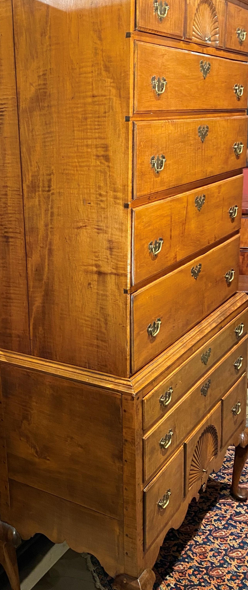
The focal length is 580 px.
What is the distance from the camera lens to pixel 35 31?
1.64 m

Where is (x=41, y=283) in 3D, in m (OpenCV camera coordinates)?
(-0.26, -0.04, 1.86)

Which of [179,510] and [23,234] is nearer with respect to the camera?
[23,234]

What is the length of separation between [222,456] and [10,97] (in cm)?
175

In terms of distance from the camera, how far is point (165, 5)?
1.64 metres

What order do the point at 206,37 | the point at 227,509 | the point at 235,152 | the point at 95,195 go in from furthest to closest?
the point at 227,509, the point at 235,152, the point at 206,37, the point at 95,195

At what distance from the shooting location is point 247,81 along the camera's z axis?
2.50 metres

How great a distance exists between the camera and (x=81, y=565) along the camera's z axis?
255 centimetres

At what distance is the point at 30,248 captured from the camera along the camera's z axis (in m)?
1.85

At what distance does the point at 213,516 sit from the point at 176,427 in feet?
3.39

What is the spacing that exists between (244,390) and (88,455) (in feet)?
3.86

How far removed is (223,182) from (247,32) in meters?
0.65

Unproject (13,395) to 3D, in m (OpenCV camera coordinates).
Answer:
(-0.38, 0.34, 2.00)

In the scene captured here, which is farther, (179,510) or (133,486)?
(179,510)

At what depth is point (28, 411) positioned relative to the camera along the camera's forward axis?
1.98m

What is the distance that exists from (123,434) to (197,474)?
700 millimetres

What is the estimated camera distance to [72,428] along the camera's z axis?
1.89 meters

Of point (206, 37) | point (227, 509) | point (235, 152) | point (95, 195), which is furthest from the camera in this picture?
point (227, 509)

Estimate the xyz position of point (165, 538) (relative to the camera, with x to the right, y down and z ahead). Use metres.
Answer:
(0.19, 1.12, 2.72)

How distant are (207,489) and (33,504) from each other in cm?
128

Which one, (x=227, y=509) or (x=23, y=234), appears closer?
(x=23, y=234)

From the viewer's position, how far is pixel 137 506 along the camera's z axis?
1825 mm

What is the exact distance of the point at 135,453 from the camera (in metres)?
1.77
